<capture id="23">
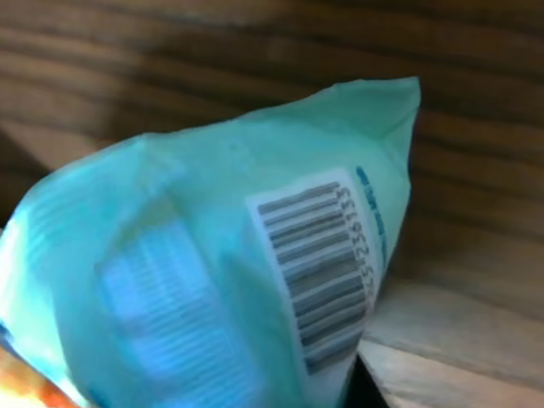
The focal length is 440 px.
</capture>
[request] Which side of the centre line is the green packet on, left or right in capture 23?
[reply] left
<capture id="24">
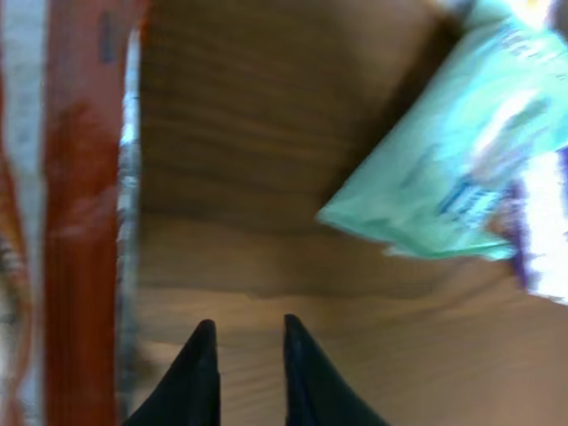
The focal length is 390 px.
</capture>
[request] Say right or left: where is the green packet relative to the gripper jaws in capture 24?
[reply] right
